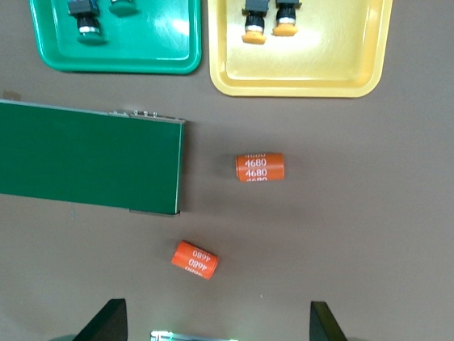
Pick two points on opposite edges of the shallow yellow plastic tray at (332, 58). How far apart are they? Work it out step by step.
True size ≈ 26.5 cm
Edge pixels: (209, 48), (384, 48)
Size in the image = 384 - 209 = 175 px
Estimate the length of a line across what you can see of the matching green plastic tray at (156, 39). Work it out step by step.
True size ≈ 25.2 cm
Edge pixels: (35, 37), (200, 37)
Size in the image = 200 - 35 = 165 px
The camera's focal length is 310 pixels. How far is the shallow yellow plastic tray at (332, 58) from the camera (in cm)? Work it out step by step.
Depth = focal length · true size / size in the image = 310 · 26.5 / 175 = 46.9 cm
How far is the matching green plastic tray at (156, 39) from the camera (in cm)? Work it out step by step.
Depth = focal length · true size / size in the image = 310 · 25.2 / 165 = 47.3 cm
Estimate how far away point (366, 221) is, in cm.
59.4
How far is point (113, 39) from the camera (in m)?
0.494
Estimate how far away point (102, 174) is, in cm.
49.8
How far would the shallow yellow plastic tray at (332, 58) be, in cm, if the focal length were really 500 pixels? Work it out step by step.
Depth = focal length · true size / size in the image = 500 · 26.5 / 175 = 75.7 cm
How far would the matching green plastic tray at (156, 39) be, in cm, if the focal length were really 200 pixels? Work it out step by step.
Depth = focal length · true size / size in the image = 200 · 25.2 / 165 = 30.5 cm
